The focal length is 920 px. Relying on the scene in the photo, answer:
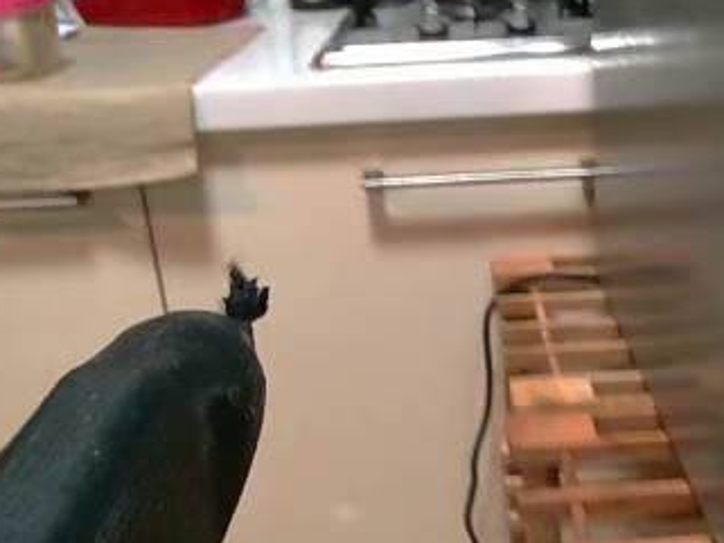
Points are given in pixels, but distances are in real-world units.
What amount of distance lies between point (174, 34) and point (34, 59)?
18.6cm

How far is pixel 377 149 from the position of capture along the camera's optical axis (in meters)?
0.75

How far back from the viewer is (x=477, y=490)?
34.03 inches

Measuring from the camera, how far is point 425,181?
0.75 m

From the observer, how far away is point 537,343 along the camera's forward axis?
66.4cm

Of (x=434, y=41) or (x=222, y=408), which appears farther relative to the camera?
(x=434, y=41)

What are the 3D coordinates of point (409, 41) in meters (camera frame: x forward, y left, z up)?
(0.803, -0.042, 0.202)

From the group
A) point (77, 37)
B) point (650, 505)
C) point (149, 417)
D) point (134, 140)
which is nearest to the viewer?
point (149, 417)

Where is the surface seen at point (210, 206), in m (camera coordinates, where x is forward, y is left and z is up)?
(0.784, 0.124, 0.054)

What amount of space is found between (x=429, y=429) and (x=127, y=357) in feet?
2.57

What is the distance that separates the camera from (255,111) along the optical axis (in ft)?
2.44

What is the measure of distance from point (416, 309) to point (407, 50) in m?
0.22

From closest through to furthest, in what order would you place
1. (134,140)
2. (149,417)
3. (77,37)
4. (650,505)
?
1. (149,417)
2. (650,505)
3. (134,140)
4. (77,37)

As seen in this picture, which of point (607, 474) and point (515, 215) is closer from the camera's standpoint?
point (607, 474)

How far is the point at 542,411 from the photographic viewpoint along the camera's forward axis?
1.790 feet

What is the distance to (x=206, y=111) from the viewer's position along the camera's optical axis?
746mm

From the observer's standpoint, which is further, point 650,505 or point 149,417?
point 650,505

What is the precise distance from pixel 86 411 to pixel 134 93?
70.7cm

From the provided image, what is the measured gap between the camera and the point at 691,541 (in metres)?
0.42

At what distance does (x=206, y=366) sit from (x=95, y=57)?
85.8cm

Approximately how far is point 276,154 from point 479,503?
0.38m

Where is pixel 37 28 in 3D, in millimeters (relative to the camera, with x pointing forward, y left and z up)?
(813, 274, 207)

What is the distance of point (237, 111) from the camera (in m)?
0.74
